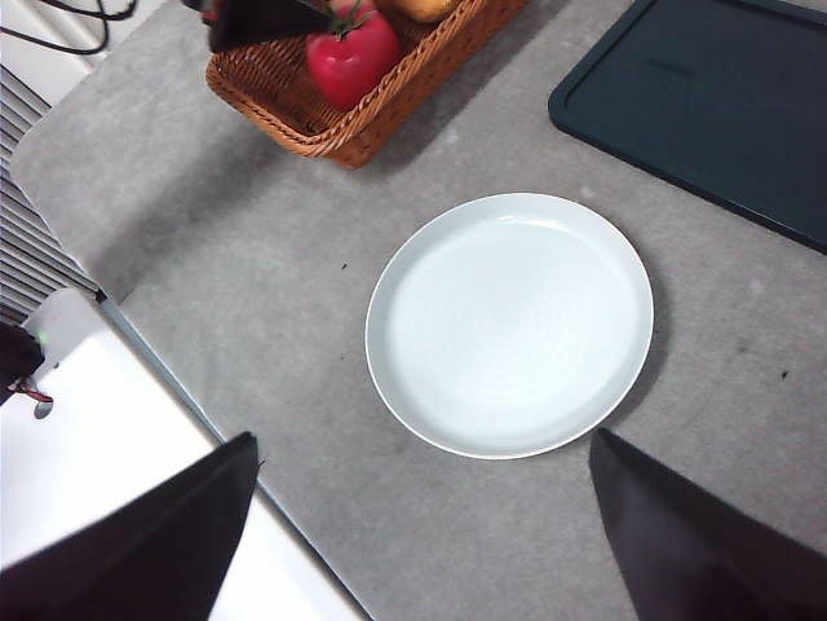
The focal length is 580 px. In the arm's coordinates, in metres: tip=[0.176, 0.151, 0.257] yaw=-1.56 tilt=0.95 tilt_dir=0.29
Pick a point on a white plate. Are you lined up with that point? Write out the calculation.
White plate: pixel (508, 324)
Spot straight below the gripper: (574, 574)
Gap right in the picture: about -0.023 m
Gap up in the picture: about 0.149 m
Picture right, in the arm's axes = (cos(yaw), sin(yaw)) = (cos(-1.56), sin(-1.56)) = (0.011, -1.000)
Picture up, in the arm's axes = (-sin(yaw), cos(yaw)) = (1.000, 0.011)
Move = gap right * picture right + gap up * picture up = -0.023 * (0.011, -1.000) + 0.149 * (1.000, 0.011) = (0.149, 0.025) m
New position = tip + move = (0.176, 0.151) + (0.149, 0.025) = (0.325, 0.176) m
Length of the move = sqrt(0.149^2 + 0.025^2) = 0.151 m
Lined up (within 0.02 m)? 0.151 >= 0.02, so no
